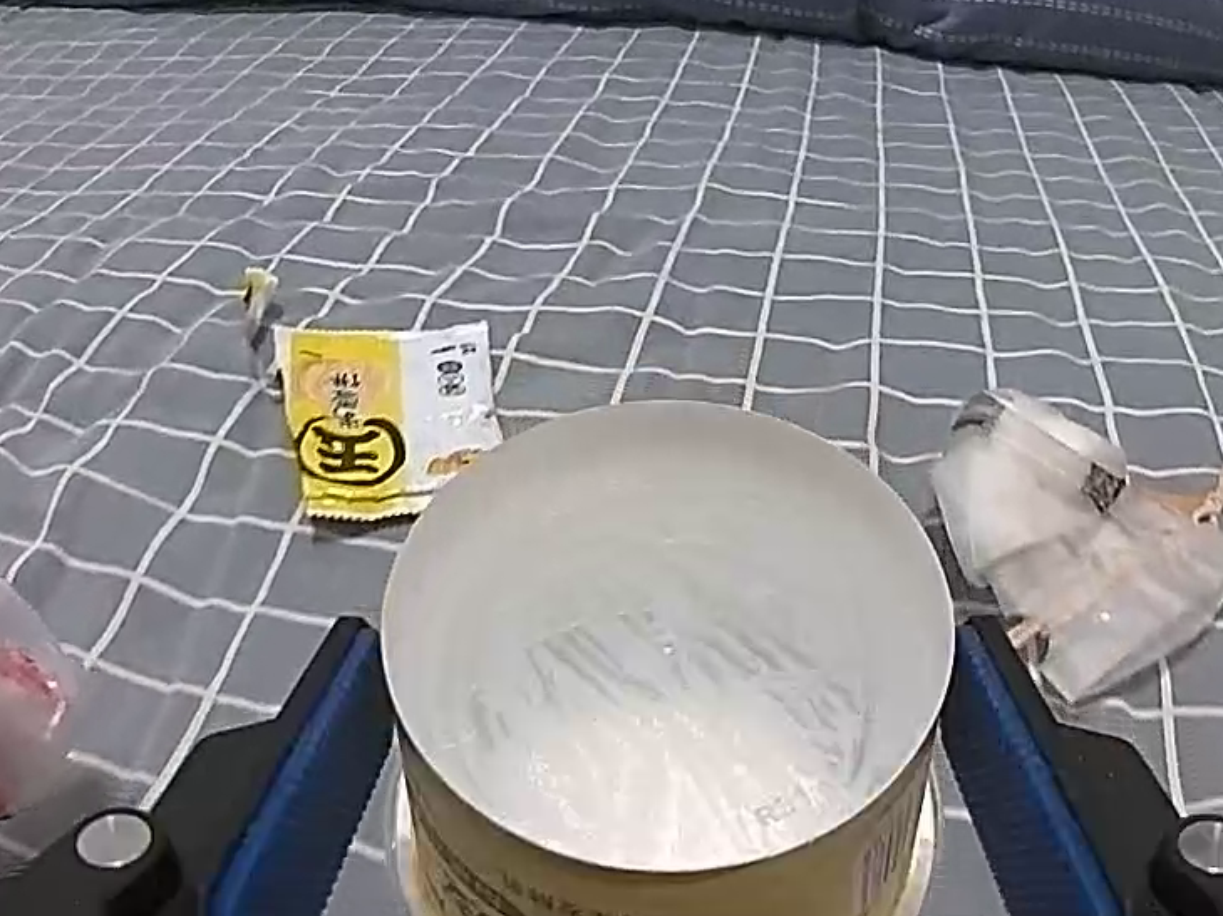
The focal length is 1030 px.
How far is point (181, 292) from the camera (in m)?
0.458
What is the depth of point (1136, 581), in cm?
28.8
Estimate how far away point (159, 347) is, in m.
0.418
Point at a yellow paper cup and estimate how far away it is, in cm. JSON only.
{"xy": [664, 640], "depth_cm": 10.8}
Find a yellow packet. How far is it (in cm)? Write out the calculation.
Pixel: (384, 414)
Endpoints: (289, 429), (492, 404)
Apparent size = sqrt((492 - 289)**2 + (429 - 404)**2) = 205 px
Real size ~ 7.7 cm
Distance from the camera = focal length * real size / apparent size = 1030 * 7.7 / 205 = 38.7 cm
